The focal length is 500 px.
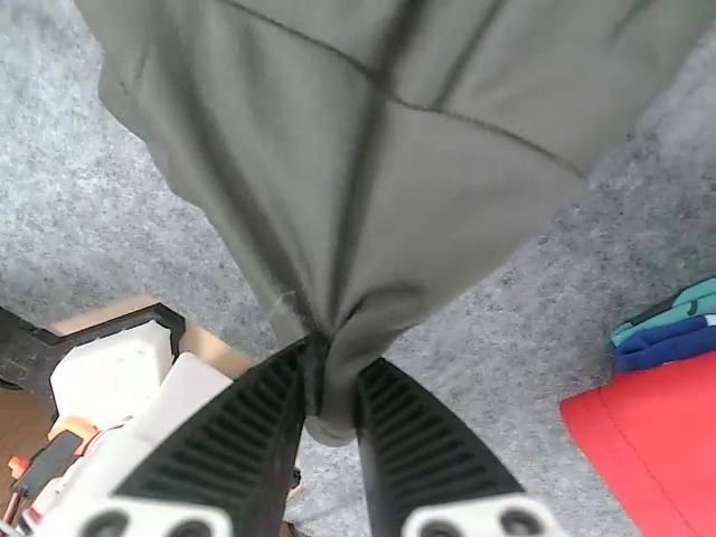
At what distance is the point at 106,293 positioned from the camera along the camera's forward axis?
8.86 inches

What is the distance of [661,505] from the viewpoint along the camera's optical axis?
7.64 inches

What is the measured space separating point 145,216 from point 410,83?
12.1 centimetres

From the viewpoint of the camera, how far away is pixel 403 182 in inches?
6.08

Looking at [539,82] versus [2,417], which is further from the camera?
[2,417]

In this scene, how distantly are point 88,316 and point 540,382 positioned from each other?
0.210 metres

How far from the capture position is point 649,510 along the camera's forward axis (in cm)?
19.7

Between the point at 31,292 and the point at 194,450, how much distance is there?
7.34 inches

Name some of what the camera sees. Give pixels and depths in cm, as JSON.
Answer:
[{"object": "red shirt", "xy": [649, 449], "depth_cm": 18.4}]

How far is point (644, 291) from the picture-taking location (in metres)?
0.204

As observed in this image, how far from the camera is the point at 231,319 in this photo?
0.226m

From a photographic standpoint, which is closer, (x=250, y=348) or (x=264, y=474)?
(x=264, y=474)

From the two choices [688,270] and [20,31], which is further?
[688,270]

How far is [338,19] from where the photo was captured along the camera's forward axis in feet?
0.487

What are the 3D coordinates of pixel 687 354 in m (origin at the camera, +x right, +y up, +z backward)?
(0.112, -0.030, -0.178)

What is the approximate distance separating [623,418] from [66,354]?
0.788 feet

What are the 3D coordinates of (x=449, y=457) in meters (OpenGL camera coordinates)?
(0.014, -0.033, -0.090)

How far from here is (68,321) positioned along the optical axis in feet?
0.773
